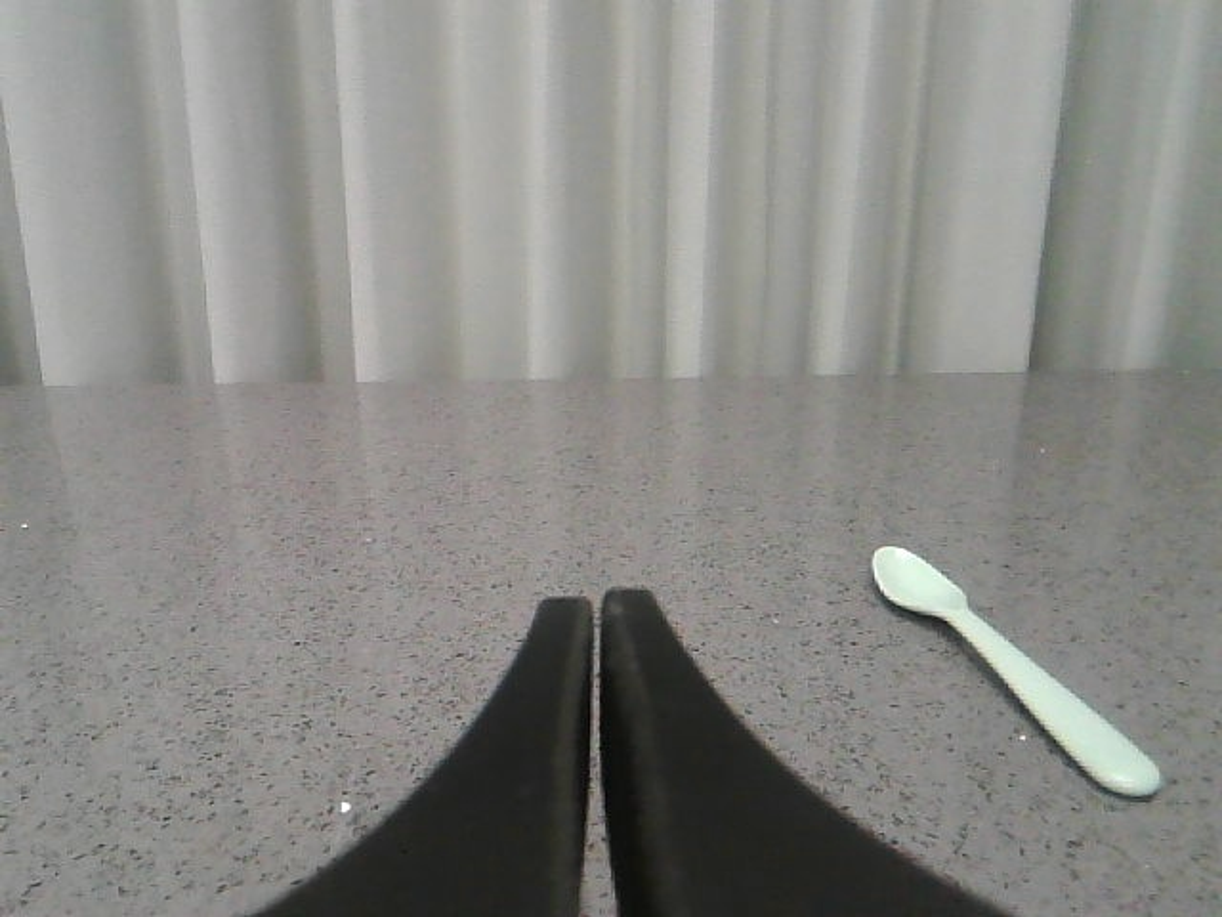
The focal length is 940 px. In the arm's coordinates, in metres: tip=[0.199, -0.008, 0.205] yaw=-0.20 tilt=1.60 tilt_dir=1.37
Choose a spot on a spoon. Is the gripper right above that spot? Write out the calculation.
Spoon: at (919, 587)
Spot straight below the gripper: below the image
Offset right in the image: about 0.147 m
Offset up in the image: about 0.256 m
Image right, in the arm's axes = (cos(yaw), sin(yaw)) = (cos(-0.20), sin(-0.20)) = (0.980, -0.199)
Image up, in the arm's axes = (-sin(yaw), cos(yaw)) = (0.199, 0.980)
Move = offset right * image right + offset up * image up = 0.147 * (0.980, -0.199) + 0.256 * (0.199, 0.980) = (0.195, 0.222) m
New position = tip + move = (0.199, -0.008) + (0.195, 0.222) = (0.394, 0.214) m
Length of the move = sqrt(0.195^2 + 0.222^2) = 0.295 m
Lined up (within 0.02 m)? 0.295 >= 0.02, so no
